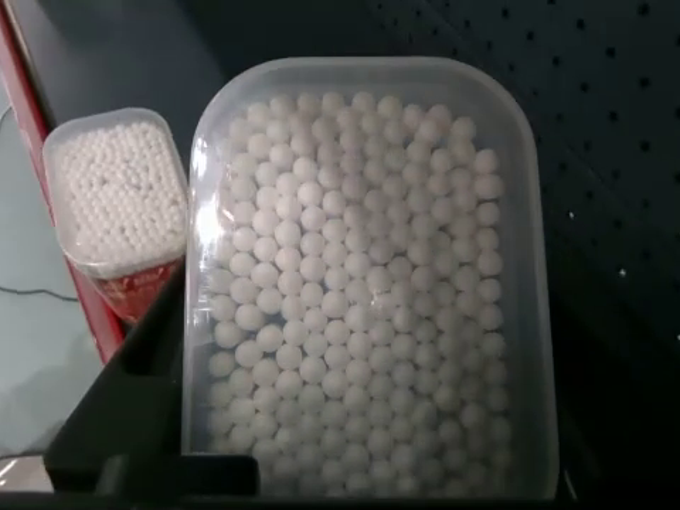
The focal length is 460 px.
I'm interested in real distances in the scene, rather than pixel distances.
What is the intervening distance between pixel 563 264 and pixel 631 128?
10.6 cm

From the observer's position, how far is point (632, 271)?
0.309 m

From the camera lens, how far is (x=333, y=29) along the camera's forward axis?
425 mm

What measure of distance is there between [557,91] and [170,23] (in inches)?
12.49

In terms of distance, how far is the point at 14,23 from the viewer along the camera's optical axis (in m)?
0.367

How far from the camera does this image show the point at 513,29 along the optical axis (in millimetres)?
317

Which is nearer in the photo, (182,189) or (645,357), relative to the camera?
(182,189)

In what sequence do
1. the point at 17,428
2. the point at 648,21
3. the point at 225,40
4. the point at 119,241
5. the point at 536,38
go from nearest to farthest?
the point at 119,241, the point at 648,21, the point at 536,38, the point at 225,40, the point at 17,428

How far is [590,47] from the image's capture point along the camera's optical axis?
284 millimetres

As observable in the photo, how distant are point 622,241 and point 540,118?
0.317 ft

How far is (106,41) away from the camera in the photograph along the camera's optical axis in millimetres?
374

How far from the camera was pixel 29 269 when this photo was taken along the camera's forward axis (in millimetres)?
1187

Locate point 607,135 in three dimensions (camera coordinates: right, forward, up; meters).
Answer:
(0.162, 0.294, 0.073)

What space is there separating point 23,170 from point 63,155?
4.448 ft

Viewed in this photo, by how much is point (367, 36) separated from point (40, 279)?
3.771 feet

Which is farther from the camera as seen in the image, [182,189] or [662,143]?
[662,143]

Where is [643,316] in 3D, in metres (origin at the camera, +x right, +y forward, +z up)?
(0.195, 0.312, -0.040)

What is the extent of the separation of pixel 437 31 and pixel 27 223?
1279mm

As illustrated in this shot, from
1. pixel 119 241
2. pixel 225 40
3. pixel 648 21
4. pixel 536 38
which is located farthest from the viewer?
pixel 225 40

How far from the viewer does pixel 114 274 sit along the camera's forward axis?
0.192m

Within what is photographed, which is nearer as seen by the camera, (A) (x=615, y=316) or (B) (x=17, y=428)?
(A) (x=615, y=316)

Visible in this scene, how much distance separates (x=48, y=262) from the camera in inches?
47.09

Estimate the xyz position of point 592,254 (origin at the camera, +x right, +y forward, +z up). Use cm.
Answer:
(17.1, 32.8, 0.0)
